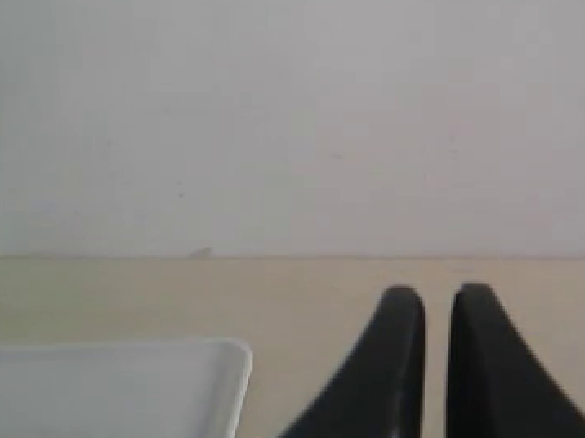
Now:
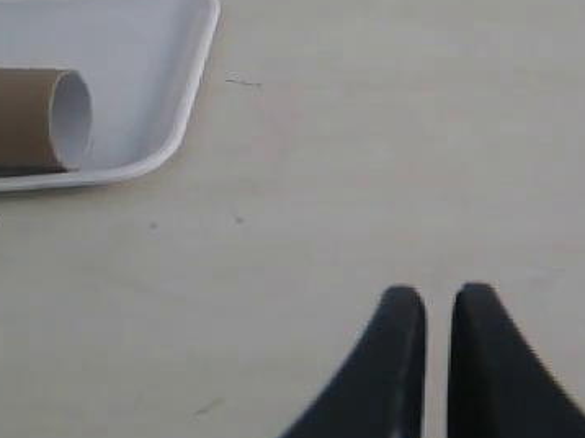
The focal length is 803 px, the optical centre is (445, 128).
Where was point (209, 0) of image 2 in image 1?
[243, 352]
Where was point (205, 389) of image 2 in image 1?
out of view
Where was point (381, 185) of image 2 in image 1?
out of view
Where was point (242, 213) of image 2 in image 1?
out of view
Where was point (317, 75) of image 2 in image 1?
out of view
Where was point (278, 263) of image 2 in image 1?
out of view
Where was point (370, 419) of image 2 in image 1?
on the gripper
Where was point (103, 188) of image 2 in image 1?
out of view
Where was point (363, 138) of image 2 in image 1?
out of view
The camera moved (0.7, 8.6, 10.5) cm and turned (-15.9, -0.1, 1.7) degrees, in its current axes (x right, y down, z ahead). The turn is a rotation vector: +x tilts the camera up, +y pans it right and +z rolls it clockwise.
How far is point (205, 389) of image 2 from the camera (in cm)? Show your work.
Same point in image 1: out of view, so can't triangulate
Estimated depth ≈ 30.9 cm
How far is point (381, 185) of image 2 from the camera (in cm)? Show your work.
Same point in image 1: out of view, so can't triangulate
Estimated depth ≈ 40.2 cm
